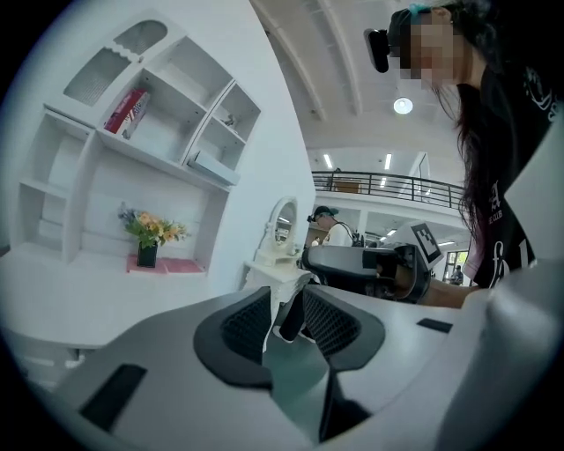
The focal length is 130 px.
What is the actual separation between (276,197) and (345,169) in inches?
218.41

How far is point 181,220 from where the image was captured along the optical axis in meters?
0.722

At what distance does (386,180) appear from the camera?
12.451 ft

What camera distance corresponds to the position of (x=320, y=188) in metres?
4.628

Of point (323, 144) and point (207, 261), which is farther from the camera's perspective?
point (323, 144)

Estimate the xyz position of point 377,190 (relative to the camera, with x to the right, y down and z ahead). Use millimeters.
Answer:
(3041, -1066, 3748)

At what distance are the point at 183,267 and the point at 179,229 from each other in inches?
11.61

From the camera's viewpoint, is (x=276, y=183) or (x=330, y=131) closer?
(x=276, y=183)

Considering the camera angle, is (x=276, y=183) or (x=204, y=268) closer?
(x=204, y=268)

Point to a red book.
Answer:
(128, 110)

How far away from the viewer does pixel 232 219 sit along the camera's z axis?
41.23 inches

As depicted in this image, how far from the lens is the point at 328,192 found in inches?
164.66

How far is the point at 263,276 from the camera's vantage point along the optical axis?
3.613 feet

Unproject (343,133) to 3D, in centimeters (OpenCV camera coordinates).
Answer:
(230.4, -350.6, 435.3)

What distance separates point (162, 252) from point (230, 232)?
0.521 meters

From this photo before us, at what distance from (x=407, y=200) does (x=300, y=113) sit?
4.735 meters

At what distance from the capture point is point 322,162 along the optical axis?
18.233 feet

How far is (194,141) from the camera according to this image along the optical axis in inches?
19.70

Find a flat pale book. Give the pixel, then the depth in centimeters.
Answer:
(212, 167), 54.1 centimeters
